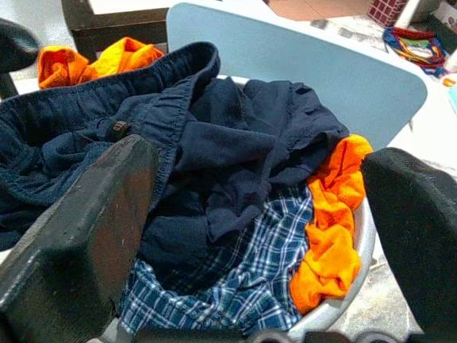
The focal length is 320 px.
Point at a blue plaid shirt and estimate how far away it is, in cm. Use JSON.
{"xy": [248, 300], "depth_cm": 23.9}
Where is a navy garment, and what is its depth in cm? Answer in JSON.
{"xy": [232, 142], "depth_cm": 28.0}
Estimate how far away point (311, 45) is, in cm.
42.9
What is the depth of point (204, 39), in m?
0.48
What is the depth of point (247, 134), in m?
0.28
